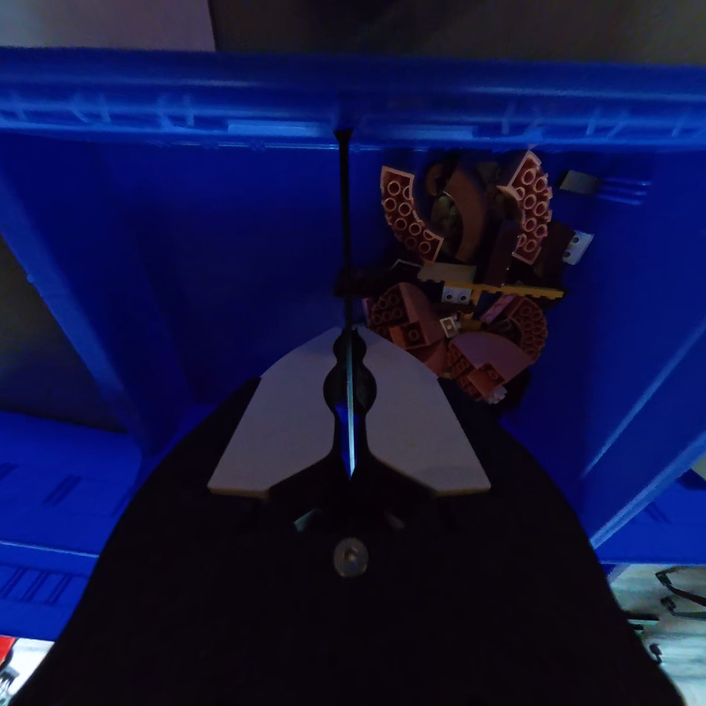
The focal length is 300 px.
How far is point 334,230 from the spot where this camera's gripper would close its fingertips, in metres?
0.068

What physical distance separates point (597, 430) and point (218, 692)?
193 mm

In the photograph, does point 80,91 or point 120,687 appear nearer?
point 120,687

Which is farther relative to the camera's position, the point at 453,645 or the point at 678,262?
the point at 678,262

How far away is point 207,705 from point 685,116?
0.145 meters

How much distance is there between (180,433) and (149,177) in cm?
17.3

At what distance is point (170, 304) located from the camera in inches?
7.79

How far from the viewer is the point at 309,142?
0.123 meters

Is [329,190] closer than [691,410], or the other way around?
[691,410]

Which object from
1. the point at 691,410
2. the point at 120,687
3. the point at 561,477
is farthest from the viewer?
the point at 561,477

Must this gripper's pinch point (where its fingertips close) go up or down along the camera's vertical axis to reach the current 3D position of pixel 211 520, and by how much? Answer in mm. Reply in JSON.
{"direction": "down", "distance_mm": 43}

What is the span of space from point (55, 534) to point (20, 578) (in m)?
0.231

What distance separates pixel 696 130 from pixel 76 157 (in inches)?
9.27

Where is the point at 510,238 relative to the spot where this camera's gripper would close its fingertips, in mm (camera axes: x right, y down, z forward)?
(81, -47, 5)

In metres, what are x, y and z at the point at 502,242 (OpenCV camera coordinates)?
(0.076, -0.056, 0.149)

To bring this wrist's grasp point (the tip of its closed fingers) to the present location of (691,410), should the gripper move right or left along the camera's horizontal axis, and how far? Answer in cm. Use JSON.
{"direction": "right", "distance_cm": 13.6}

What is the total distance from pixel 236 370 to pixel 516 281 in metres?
0.203

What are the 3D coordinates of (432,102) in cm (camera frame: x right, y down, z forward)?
(1.7, -5.4, 6.4)

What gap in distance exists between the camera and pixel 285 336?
0.213 m

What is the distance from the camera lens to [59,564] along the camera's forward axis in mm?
327

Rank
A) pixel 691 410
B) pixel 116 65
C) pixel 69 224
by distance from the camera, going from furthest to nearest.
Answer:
pixel 69 224 > pixel 691 410 > pixel 116 65

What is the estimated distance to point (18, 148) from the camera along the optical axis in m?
0.117

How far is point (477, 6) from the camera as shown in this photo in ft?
0.420

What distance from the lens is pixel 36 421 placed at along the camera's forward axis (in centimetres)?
26.1

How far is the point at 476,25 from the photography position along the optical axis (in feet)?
0.430

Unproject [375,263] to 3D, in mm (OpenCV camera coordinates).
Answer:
(14, -54, 181)

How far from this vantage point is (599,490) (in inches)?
6.28
